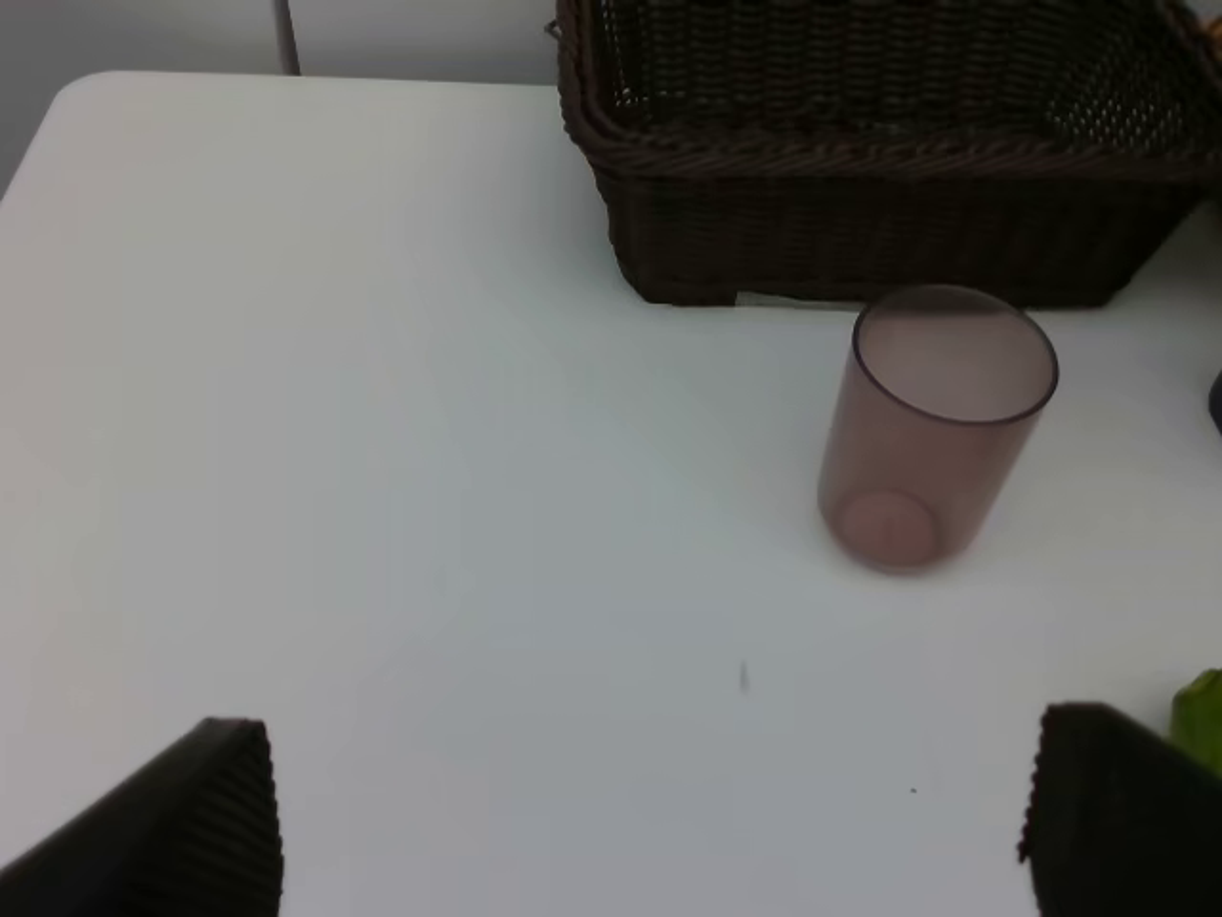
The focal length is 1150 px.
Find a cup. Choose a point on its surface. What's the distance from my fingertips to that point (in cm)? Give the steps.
Where the fingertips would meet: at (653, 748), depth ~ 12.4 cm
Cup: at (936, 430), depth ~ 37.7 cm
Ahead = object depth - fingertip depth = 37.7 - 12.4 = 25.3 cm
Right of the fingertips ~ 9.9 cm
Down from the fingertips ~ -4.2 cm
Distance = sqrt(ahead**2 + right**2 + down**2) = sqrt(25.3**2 + 9.9**2 + (-4.2)**2) = 27.5 cm
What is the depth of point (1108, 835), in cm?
10.5
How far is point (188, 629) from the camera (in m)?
0.414
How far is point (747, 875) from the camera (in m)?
0.367
